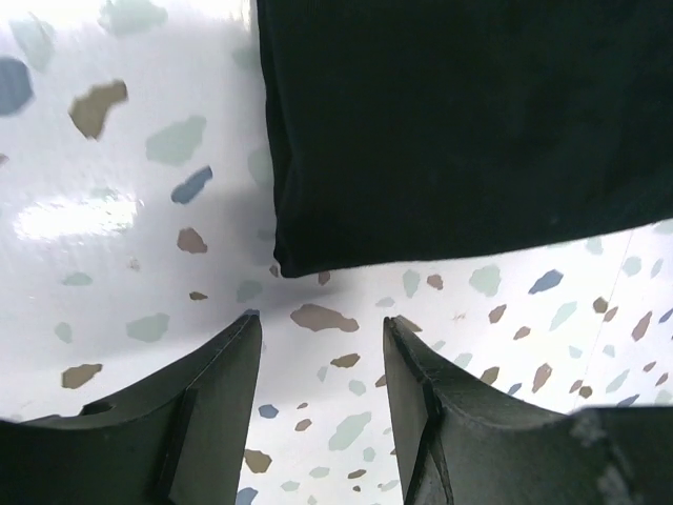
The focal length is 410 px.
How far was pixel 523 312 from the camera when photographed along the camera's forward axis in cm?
21.0

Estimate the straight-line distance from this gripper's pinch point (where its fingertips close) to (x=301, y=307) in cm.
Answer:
2.2

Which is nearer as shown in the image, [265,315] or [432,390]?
[432,390]

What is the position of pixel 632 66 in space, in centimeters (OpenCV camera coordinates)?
(11.1, -7.3, 15.6)

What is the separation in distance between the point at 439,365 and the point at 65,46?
0.13 metres

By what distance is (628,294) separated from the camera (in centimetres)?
23.0

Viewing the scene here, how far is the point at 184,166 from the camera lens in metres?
0.13

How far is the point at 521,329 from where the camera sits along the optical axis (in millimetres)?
214

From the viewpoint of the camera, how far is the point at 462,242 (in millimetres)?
167

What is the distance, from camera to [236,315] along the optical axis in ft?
0.53

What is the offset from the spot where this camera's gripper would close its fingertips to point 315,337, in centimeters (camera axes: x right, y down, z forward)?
(-0.4, 1.0, 2.8)

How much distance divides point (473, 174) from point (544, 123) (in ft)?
0.11

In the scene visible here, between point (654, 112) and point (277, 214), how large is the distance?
6.26 inches

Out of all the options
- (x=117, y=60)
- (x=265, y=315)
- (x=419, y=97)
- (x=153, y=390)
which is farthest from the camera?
(x=265, y=315)

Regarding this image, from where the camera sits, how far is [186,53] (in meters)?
0.12

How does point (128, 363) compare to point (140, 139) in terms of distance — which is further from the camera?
point (128, 363)

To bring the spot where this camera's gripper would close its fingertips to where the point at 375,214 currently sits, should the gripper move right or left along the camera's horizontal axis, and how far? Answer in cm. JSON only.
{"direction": "right", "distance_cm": 2.0}

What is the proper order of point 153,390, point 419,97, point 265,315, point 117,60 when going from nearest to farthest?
point 153,390, point 117,60, point 419,97, point 265,315

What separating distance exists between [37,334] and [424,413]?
136 mm

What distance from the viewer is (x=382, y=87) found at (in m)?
0.13

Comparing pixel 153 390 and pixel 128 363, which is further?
pixel 128 363

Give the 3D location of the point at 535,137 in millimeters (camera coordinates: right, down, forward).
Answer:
(75, -46, 158)

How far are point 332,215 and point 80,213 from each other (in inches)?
3.21

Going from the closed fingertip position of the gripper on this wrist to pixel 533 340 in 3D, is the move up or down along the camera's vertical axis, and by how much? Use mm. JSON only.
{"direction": "down", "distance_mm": 21}

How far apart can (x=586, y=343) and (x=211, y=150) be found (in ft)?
0.75

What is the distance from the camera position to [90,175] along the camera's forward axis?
125 millimetres

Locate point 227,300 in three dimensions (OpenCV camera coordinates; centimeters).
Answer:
(-4.4, 1.7, 15.7)
